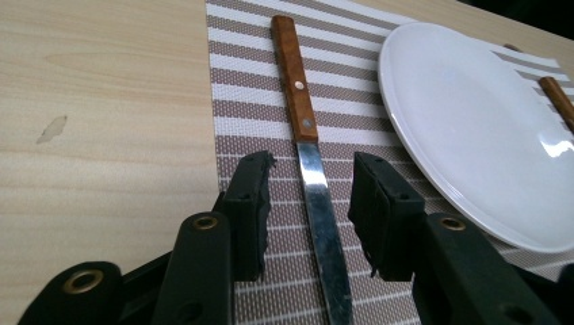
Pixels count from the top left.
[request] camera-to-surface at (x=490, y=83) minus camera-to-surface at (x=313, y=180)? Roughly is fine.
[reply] 12 cm
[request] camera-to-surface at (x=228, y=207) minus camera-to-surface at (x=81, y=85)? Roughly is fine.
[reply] -6 cm
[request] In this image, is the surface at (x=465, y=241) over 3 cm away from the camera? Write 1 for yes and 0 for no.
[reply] 1
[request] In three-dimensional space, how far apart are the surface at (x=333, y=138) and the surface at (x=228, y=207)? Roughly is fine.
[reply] 12 cm
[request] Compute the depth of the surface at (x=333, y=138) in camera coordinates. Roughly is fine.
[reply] 18 cm
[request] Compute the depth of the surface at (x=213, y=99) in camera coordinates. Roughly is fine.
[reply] 16 cm
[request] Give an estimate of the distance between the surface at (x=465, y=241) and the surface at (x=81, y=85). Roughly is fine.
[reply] 16 cm
